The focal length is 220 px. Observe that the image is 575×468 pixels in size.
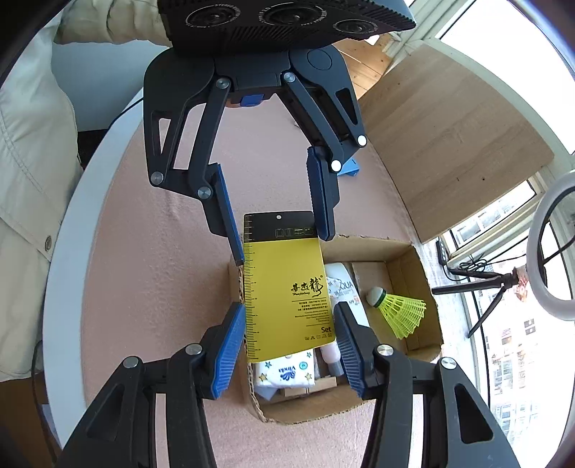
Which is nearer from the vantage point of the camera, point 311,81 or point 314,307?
point 311,81

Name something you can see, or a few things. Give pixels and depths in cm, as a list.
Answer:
- tissue pack (284, 372): 16.4 cm

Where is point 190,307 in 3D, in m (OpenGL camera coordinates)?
(-0.098, -0.058, -0.203)

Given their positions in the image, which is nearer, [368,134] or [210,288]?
[210,288]

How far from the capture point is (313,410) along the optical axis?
0.156 m

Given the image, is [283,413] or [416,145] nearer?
[283,413]

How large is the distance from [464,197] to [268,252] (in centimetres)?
45.3

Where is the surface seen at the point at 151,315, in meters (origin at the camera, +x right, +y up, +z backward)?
(-0.134, -0.065, -0.182)

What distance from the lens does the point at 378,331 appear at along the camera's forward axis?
27.2cm

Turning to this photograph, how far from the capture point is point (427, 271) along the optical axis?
0.397 m

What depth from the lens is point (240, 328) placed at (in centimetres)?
10.6

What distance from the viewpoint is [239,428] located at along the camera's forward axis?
6.37 inches

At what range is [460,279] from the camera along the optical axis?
0.421m

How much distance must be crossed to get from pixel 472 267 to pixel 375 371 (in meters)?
0.497

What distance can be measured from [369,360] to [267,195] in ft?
0.900

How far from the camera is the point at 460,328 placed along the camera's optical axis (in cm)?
37.5

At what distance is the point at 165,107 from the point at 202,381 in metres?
0.114

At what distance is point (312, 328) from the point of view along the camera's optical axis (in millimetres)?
120
